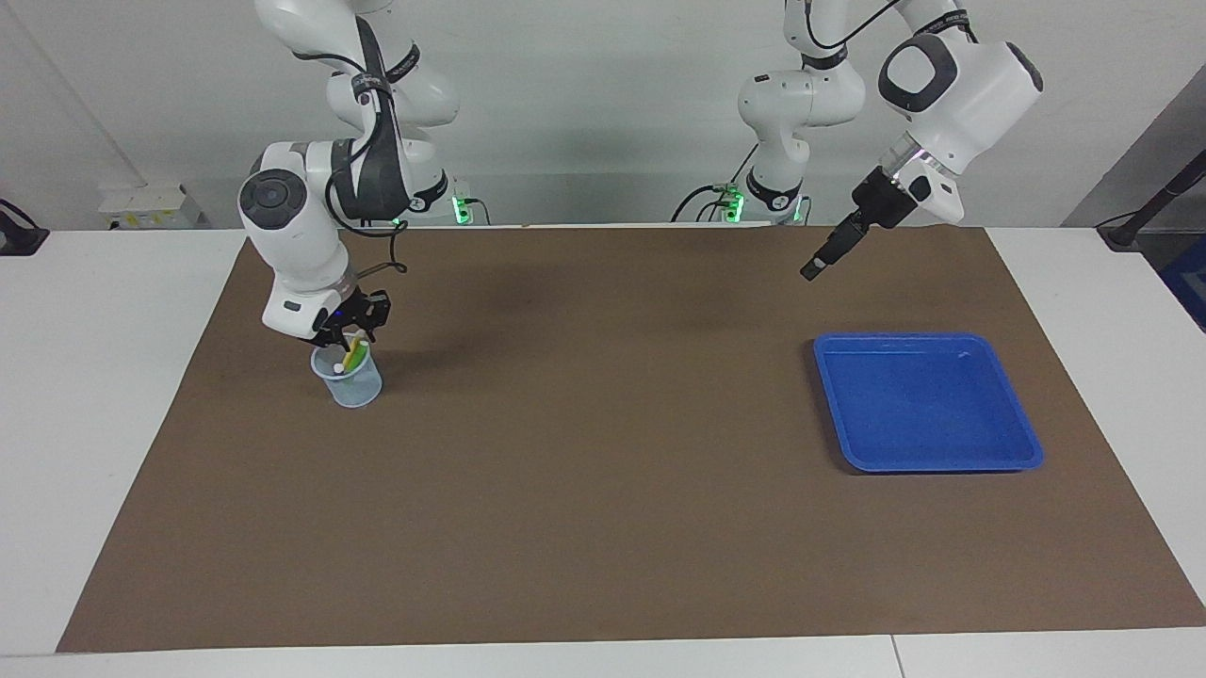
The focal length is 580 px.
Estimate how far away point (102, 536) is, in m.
0.855
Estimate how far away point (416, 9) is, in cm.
146.4
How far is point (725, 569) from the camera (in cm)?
84.4
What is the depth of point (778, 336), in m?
1.088
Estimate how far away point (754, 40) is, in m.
1.564
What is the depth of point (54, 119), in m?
1.653
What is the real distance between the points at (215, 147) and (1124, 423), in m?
2.313
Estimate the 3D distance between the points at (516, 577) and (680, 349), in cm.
48.3
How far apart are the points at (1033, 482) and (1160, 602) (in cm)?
20.9
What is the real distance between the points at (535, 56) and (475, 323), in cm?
87.3
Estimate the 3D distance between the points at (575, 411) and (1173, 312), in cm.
121.2
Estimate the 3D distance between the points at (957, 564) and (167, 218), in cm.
228.6
